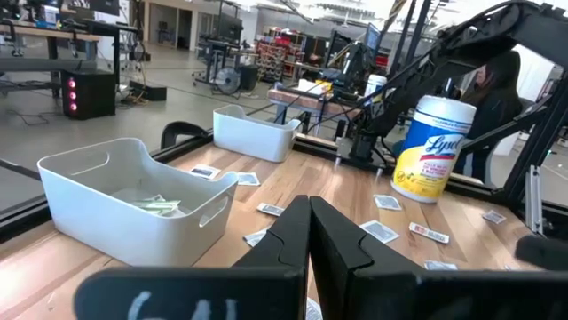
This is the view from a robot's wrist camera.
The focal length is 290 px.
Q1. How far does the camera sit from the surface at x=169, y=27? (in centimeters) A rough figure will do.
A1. Approx. 488 centimeters

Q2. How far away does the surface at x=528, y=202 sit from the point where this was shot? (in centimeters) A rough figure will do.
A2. Approx. 63 centimeters

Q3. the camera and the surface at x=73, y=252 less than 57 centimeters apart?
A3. Yes

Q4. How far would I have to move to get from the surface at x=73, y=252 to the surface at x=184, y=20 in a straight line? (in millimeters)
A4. Approx. 5423 millimeters

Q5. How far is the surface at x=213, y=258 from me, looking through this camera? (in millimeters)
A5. Approx. 343 millimeters

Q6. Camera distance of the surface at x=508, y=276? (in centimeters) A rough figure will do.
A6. Approx. 4 centimeters

